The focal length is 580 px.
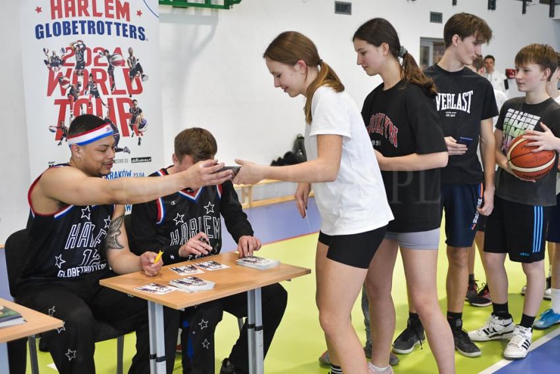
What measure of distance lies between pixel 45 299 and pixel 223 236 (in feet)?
12.5

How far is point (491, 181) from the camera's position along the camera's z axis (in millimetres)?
3285

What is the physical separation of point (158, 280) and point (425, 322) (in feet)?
3.98

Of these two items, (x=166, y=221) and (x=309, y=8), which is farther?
(x=309, y=8)

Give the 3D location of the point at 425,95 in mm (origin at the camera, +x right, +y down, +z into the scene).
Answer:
(652, -411, 2617)

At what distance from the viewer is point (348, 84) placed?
30.9 ft

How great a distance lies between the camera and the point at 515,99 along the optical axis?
136 inches

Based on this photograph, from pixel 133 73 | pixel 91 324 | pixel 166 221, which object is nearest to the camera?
pixel 91 324

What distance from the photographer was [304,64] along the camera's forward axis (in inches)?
89.8

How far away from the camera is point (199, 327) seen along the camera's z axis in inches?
103

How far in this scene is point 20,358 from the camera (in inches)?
101

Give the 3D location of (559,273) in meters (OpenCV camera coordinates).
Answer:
(1.82, 0.56, 3.80)

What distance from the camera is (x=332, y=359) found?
2.74 meters

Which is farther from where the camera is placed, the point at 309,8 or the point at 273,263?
the point at 309,8

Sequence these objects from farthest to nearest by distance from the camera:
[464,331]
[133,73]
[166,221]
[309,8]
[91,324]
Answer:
[309,8] → [133,73] → [464,331] → [166,221] → [91,324]

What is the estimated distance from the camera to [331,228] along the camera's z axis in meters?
2.33

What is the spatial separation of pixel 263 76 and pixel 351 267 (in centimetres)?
626

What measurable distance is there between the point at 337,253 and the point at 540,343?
195cm

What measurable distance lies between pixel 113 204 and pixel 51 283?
0.44 metres

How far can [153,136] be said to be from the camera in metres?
5.34

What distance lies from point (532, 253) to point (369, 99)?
1369mm

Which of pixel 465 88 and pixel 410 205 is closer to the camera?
pixel 410 205

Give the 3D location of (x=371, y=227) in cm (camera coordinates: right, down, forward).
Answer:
(36, 16, 229)
